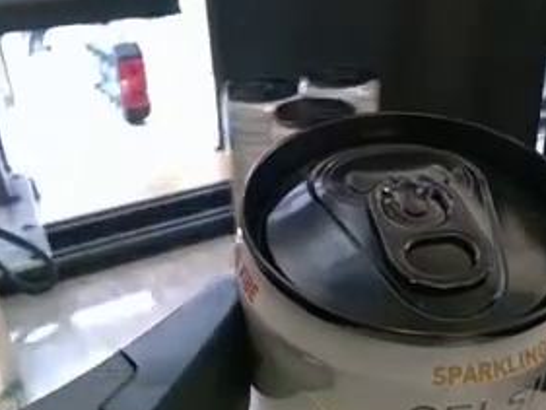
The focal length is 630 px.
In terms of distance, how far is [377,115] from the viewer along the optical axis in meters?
0.111

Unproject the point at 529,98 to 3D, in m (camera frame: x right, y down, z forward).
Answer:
(0.412, -0.171, 0.960)

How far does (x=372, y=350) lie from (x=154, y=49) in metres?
3.075

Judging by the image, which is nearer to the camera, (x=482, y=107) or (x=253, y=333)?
(x=253, y=333)

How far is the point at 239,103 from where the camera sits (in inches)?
17.16

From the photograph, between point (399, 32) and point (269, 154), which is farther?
point (399, 32)

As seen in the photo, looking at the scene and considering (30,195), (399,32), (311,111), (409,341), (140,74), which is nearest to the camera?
(409,341)

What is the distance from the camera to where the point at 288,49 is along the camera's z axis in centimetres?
80.1

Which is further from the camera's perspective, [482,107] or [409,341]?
[482,107]

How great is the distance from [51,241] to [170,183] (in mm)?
143

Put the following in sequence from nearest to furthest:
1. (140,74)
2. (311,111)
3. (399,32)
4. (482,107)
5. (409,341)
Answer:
(409,341) < (311,111) < (399,32) < (482,107) < (140,74)

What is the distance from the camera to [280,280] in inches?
3.22

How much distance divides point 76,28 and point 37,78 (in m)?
2.680

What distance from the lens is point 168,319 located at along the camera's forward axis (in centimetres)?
8.7

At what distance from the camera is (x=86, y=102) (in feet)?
10.383

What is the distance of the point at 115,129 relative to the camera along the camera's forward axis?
287.5cm

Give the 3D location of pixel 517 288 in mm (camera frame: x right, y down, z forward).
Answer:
(34, 12, 84)

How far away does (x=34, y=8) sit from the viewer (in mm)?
940

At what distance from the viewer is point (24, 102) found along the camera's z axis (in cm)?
324.2

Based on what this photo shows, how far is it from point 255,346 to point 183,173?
2.014 ft

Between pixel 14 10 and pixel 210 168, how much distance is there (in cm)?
44.3

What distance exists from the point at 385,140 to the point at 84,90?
331.4 centimetres

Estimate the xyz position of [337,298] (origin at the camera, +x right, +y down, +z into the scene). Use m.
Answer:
(0.009, 0.012, 0.083)
